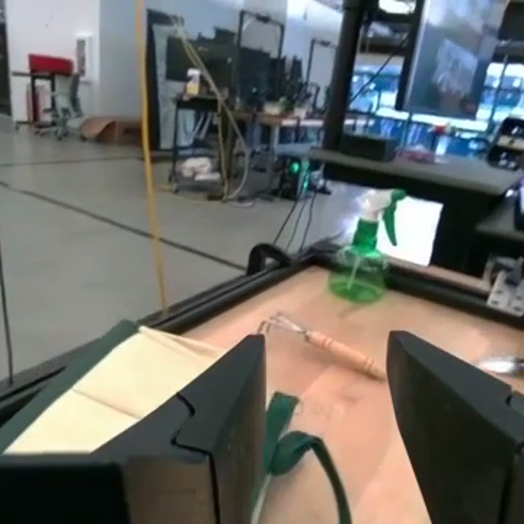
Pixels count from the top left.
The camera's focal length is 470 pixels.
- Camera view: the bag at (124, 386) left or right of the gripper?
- left
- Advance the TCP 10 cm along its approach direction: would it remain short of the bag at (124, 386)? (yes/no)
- yes
